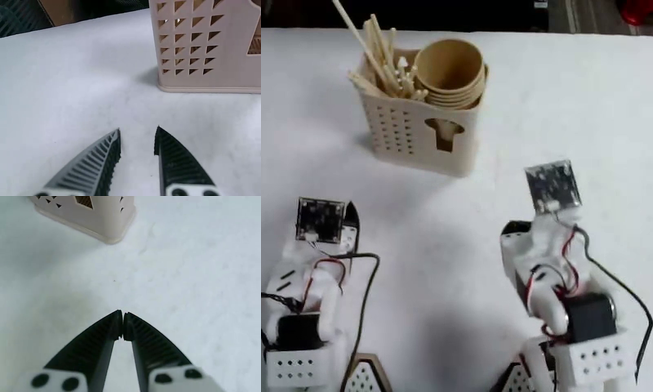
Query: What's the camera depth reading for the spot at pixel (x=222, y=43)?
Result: Approximately 0.154 m.
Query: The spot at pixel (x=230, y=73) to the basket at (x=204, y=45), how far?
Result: Straight line: 0.045 m.
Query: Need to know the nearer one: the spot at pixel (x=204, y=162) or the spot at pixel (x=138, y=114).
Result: Going with the spot at pixel (x=204, y=162).
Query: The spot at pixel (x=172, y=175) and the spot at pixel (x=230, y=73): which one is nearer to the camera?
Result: That would be the spot at pixel (x=172, y=175).
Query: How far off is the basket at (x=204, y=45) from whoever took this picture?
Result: Roughly 0.158 m from the viewpoint.
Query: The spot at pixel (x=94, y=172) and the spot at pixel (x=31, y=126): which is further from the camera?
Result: The spot at pixel (x=31, y=126) sits farther back.
